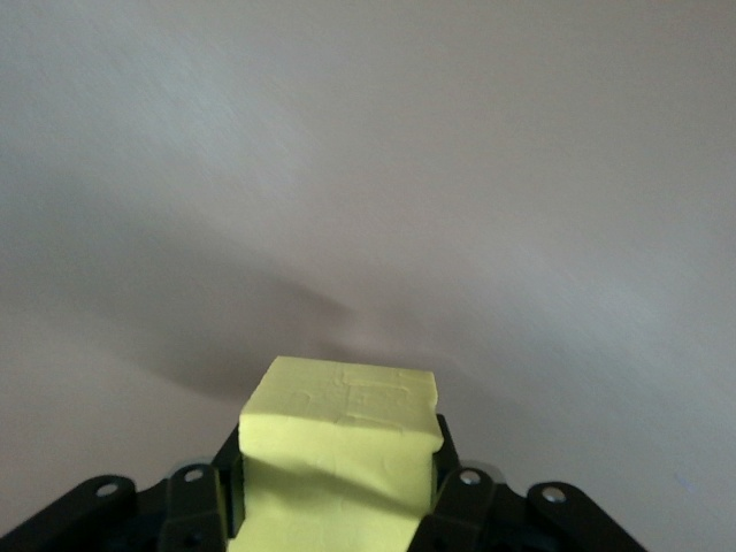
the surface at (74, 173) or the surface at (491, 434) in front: surface at (74, 173)
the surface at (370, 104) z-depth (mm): 228
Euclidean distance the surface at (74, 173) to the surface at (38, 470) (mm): 167
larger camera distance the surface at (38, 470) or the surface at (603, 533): surface at (38, 470)
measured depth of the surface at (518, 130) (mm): 235
